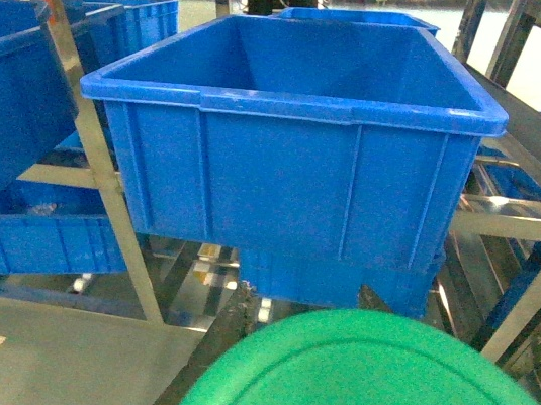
Quick one: the green cap seen at [364, 379] or the spot at pixel [167, 230], which is farther out from the camera?
Answer:
The spot at pixel [167, 230].
Say the depth of the spot at pixel [112, 18]. Give it in centimeters.
Answer:
76.5 centimetres.
Check: the spot at pixel [1, 100] nearer than 40 centimetres to camera?
Answer:
No.
Give me the range from the camera to the spot at pixel [220, 141]. Give it in centimeters.
Answer:
35.2 centimetres.
What's the range from the camera to the spot at pixel [404, 195], in centimeters?
Answer:
35.1 centimetres.
